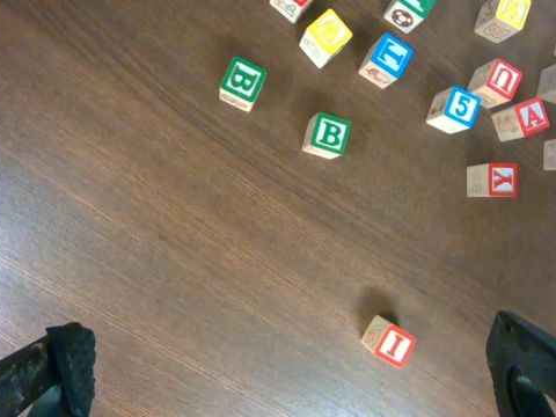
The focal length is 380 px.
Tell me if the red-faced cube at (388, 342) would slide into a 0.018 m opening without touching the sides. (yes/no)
no
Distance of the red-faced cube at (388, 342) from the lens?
33 cm
